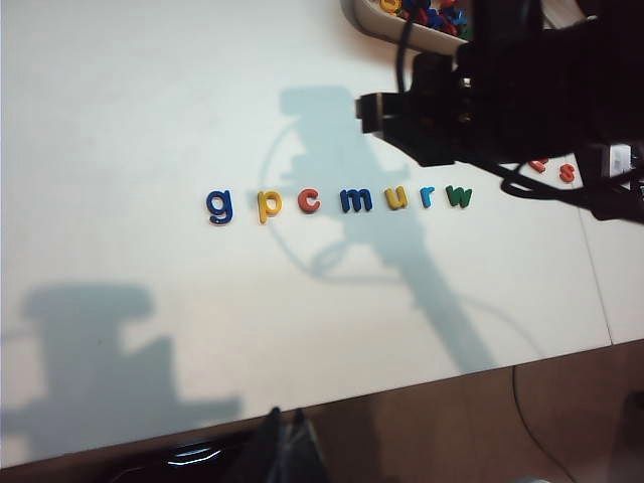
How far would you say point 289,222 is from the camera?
46.2cm

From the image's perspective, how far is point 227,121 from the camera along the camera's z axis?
466 millimetres

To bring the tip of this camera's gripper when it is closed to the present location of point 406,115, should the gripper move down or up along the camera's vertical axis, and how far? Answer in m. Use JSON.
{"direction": "up", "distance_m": 0.100}

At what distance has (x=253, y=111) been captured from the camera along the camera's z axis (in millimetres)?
478

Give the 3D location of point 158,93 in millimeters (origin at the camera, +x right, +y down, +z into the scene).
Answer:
(-168, -146, 448)

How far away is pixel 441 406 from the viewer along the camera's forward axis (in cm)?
131.3

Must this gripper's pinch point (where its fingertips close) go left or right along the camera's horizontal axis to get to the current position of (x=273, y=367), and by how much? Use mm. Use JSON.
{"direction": "left", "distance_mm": 44}

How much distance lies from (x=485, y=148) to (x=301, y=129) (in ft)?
0.949

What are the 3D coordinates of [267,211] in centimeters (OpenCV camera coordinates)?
(-6.3, -3.1, 45.4)

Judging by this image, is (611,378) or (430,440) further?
(611,378)

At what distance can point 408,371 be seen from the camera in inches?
18.46

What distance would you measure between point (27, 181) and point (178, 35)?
0.674ft

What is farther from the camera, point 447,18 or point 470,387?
point 470,387

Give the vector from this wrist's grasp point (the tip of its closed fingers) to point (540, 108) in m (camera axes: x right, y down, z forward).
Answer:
(0.103, -0.098, 0.109)

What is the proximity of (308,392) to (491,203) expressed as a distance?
31.4 cm

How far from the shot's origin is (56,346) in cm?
37.1

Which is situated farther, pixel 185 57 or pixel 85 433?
pixel 185 57

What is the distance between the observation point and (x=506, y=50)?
0.706 feet

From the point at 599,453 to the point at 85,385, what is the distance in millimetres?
1622

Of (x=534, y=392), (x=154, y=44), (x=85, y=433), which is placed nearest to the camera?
(x=85, y=433)

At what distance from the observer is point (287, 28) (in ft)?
1.692

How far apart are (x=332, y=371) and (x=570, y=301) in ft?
1.046

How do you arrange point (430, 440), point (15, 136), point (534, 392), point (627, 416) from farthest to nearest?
1. point (627, 416)
2. point (534, 392)
3. point (430, 440)
4. point (15, 136)

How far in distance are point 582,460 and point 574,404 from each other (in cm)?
17.0

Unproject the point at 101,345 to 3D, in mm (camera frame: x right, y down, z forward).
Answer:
(-191, 85, 382)

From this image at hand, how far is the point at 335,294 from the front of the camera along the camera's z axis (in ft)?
1.515

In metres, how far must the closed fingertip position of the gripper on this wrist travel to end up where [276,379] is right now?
0.342
